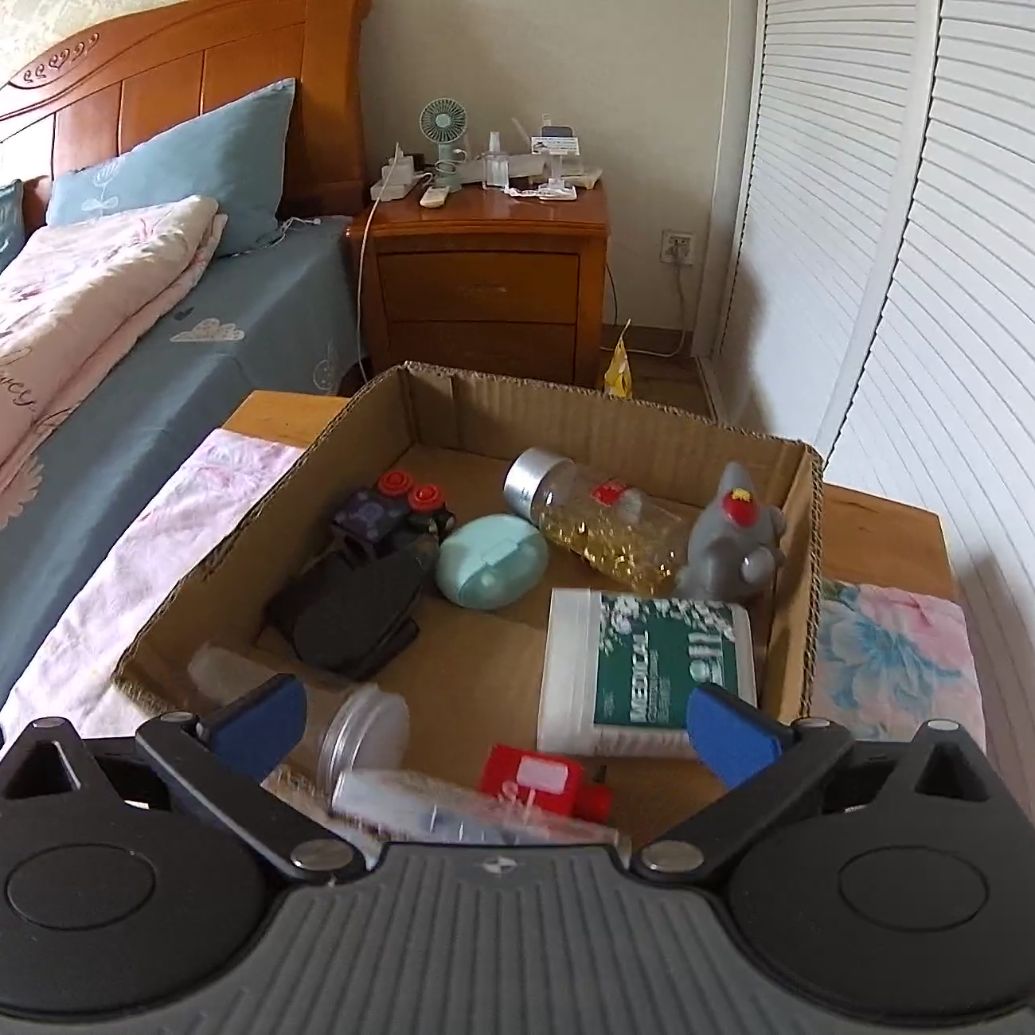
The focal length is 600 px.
What are the camera-frame x, y, z coordinates of the white label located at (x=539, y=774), in cm? The axes are x right, y down, z forward. (1.4, 8.5, 21.0)
Write the position of the bottle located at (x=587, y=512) relative to the camera as x, y, z, in cm, using the axes x right, y down, z forward. (4.1, -1.6, 28.2)
